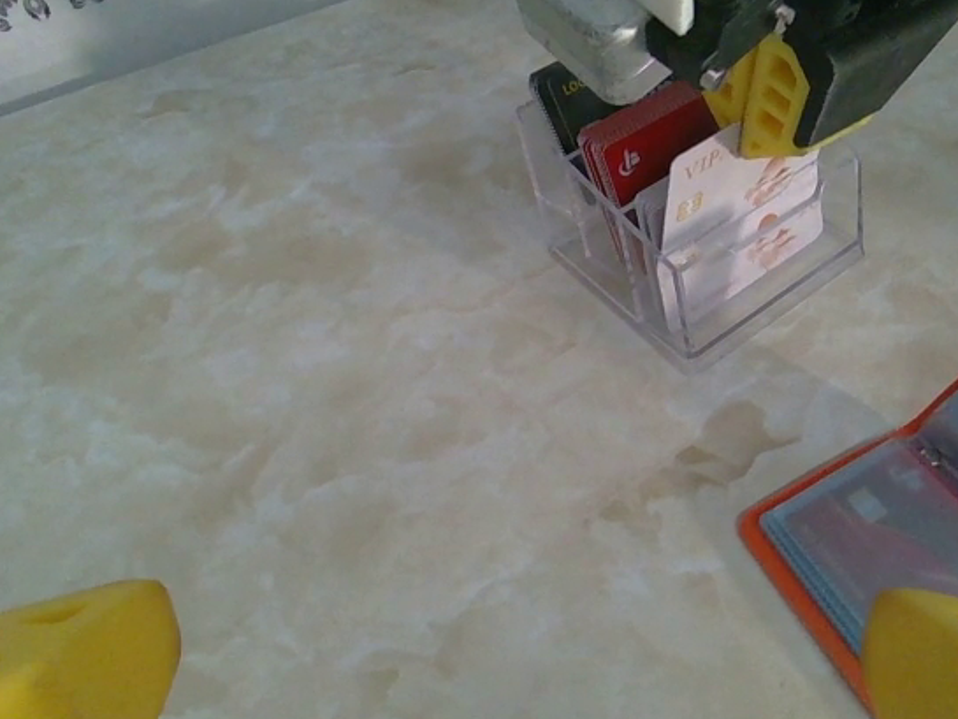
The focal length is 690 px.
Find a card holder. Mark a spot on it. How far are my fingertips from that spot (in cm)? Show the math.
Where the fingertips would meet: at (518, 620), depth ~ 9.4 cm
Card holder: at (696, 296), depth ~ 27.3 cm
Ahead = object depth - fingertip depth = 27.3 - 9.4 = 17.9 cm
Right of the fingertips ~ 7.2 cm
Down from the fingertips ~ -6.3 cm
Total distance = sqrt(ahead**2 + right**2 + down**2) = sqrt(17.9**2 + 7.2**2 + (-6.3)**2) = 20.3 cm
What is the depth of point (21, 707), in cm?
6.7
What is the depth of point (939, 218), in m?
0.31
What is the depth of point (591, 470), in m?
0.26
